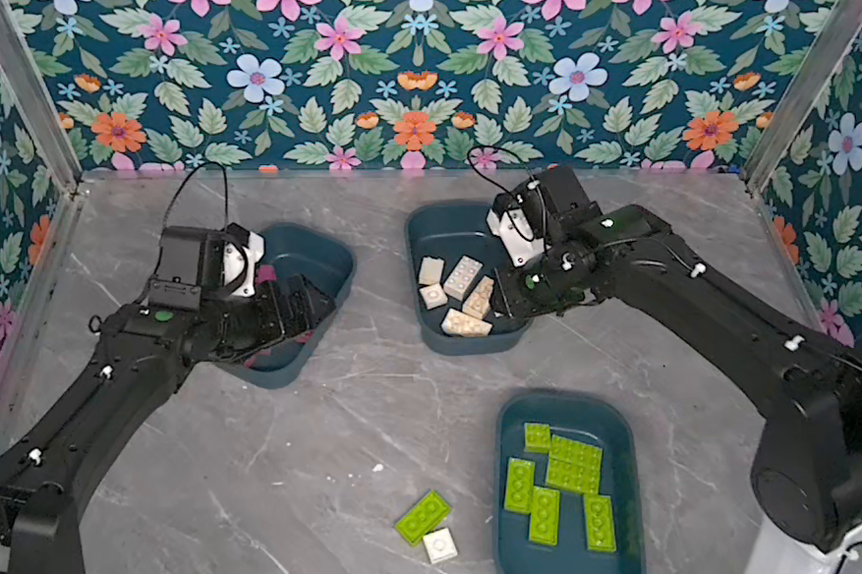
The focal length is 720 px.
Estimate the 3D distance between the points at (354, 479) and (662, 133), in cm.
75.4
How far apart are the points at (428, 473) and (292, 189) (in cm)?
53.0
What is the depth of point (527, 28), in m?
1.050
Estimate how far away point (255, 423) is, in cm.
94.4
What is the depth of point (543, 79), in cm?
112.2
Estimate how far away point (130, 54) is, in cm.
107.0
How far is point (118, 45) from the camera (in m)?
1.061
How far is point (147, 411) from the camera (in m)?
0.582
